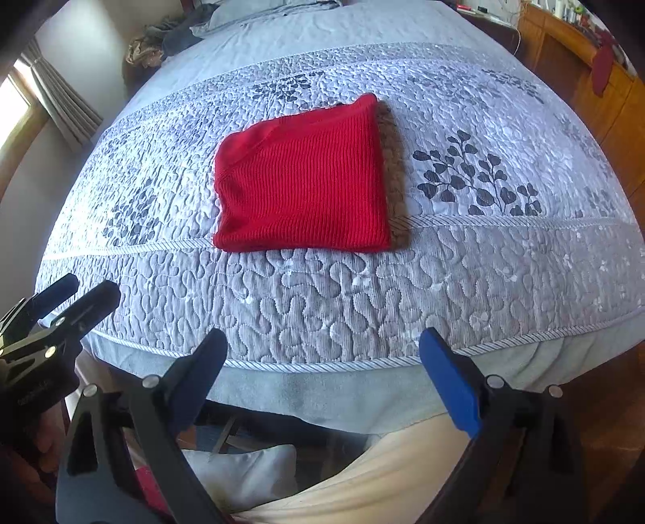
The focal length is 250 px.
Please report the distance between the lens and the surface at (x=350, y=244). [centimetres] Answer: Roughly 25.5 centimetres.
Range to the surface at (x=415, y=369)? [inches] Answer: Roughly 8.8 inches.
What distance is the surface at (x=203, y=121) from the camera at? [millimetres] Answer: Roughly 479 millimetres.
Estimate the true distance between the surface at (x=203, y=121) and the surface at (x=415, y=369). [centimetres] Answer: Roughly 65.4 centimetres.
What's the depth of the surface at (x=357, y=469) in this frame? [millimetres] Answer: Roughly 187 millimetres.
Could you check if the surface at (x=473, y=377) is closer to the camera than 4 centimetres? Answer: No.
